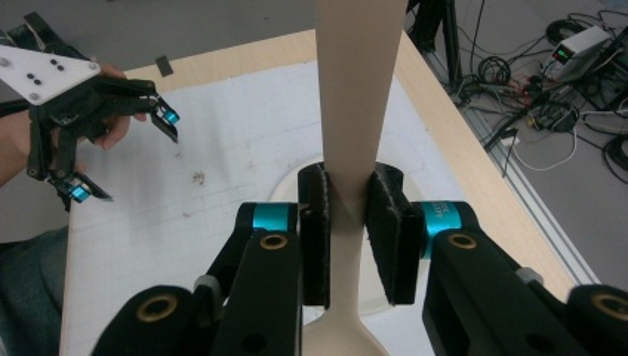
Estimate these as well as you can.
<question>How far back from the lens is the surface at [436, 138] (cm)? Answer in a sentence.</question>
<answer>The surface at [436, 138] appears at a camera distance of 47.4 centimeters.</answer>
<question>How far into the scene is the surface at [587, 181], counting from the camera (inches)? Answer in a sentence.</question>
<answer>The camera sees the surface at [587, 181] at a depth of 46.0 inches.</answer>
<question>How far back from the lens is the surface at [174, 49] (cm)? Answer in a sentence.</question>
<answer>Measured from the camera, the surface at [174, 49] is 149.1 centimeters away.</answer>
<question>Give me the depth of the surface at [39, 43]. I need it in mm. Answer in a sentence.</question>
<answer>From the viewpoint of this photo, the surface at [39, 43] is 1371 millimeters away.</answer>
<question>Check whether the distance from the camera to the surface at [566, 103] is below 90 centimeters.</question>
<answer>No</answer>
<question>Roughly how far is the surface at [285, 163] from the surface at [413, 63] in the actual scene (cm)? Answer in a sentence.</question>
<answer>In the real scene, the surface at [285, 163] and the surface at [413, 63] are separated by 29.7 centimeters, point to point.</answer>
